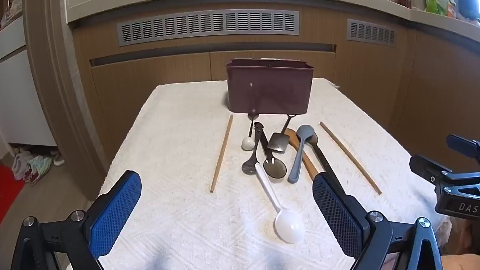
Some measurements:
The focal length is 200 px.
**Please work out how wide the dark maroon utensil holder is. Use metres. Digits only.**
0.177

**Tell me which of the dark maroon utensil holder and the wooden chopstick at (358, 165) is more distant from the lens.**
dark maroon utensil holder

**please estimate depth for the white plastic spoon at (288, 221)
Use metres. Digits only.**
0.194

